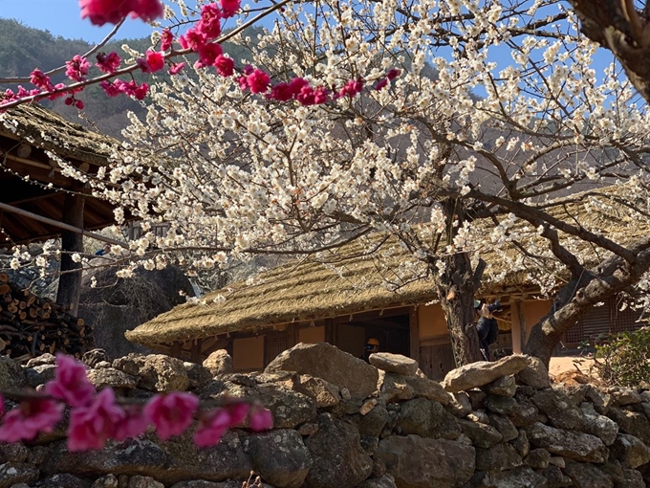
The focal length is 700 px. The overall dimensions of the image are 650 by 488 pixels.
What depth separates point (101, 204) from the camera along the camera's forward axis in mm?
8844

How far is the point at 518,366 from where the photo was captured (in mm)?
5793

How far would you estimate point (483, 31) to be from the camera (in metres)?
6.39

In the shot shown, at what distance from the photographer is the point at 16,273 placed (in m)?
20.6

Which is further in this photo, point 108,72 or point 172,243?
point 172,243

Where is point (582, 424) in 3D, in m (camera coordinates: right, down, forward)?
(2.18, 1.53, 5.94)

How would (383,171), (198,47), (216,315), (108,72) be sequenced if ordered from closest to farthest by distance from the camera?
1. (198,47)
2. (108,72)
3. (383,171)
4. (216,315)

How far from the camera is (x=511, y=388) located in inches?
225

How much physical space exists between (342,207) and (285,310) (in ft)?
12.1

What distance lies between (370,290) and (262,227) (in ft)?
14.5

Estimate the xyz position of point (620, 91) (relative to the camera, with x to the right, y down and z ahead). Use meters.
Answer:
(2.63, -1.35, 6.23)

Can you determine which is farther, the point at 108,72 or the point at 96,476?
the point at 96,476

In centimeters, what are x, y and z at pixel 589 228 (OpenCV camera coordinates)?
(348, -21, 923)

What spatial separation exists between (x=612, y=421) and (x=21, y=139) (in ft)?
19.7

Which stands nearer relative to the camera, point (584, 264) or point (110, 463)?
point (110, 463)

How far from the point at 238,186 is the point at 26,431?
14.9 feet

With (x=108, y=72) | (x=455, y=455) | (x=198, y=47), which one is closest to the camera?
(x=198, y=47)

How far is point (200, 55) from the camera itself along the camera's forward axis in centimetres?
269

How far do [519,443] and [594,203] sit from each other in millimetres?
2801

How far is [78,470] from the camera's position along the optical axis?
143 inches

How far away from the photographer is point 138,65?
2604 mm

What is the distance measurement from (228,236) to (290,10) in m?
2.27

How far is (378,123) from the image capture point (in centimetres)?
507
